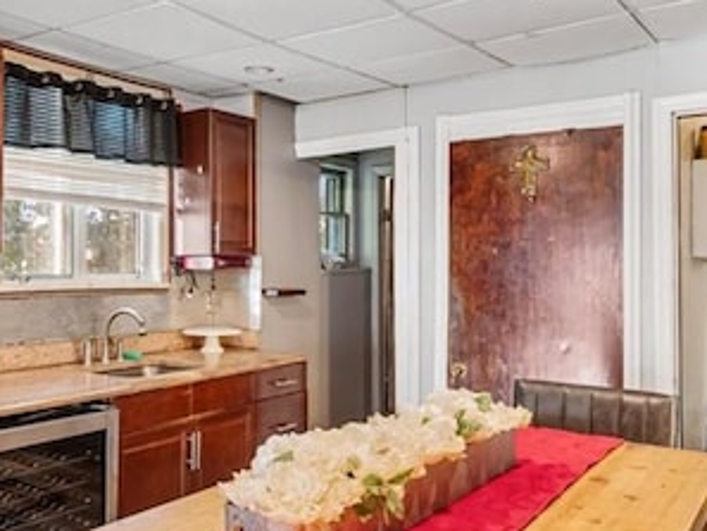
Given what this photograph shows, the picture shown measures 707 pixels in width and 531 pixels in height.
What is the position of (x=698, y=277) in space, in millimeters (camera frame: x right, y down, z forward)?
(1848, 68, 4616)

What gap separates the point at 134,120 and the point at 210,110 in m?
0.44

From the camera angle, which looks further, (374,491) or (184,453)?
(184,453)

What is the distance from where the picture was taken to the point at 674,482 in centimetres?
221

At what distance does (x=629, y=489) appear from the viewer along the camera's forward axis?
83.2 inches

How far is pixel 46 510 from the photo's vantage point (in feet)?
8.89

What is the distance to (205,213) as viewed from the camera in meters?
4.15

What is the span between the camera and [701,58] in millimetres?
3720

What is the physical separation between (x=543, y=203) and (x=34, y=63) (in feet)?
8.52

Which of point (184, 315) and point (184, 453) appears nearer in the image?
point (184, 453)

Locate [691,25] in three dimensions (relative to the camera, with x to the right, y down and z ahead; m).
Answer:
(1.38, -1.00, 3.52)

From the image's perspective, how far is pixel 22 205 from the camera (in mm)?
3447

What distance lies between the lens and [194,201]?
4.19m

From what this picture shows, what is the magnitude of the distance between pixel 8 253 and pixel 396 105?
7.57 ft

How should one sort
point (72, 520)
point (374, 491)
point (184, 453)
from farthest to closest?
point (184, 453) > point (72, 520) > point (374, 491)

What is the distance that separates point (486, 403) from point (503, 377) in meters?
2.08

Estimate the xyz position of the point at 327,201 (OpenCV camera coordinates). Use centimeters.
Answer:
(-22, -47, 575)

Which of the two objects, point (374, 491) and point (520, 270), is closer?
point (374, 491)

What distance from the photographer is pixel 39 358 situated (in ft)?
11.3

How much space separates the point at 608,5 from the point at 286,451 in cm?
247

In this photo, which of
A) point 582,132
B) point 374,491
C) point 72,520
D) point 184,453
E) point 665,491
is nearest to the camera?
point 374,491

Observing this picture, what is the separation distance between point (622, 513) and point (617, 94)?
99.2 inches

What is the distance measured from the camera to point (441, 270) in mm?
4340
